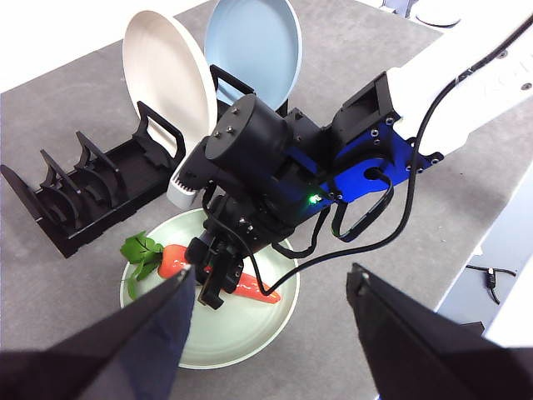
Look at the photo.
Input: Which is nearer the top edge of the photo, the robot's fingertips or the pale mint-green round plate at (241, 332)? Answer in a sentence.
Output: The robot's fingertips are closer to the top edge than the pale mint-green round plate at (241, 332).
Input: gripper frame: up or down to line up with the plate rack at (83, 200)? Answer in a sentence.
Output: It's down in the gripper's frame.
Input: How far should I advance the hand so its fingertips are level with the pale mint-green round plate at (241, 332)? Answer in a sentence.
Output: That'd be 0.232 metres.
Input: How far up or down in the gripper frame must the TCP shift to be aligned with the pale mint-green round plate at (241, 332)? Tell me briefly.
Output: Just 0.209 metres down.
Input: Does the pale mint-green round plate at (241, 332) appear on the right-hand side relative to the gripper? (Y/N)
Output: N
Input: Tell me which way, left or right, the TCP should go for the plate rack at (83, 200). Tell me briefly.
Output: Easy: left.
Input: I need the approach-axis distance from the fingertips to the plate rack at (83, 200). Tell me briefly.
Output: 0.360 metres or so.
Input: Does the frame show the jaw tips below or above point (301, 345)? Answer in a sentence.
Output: The jaw tips appear above point (301, 345) in the frame.
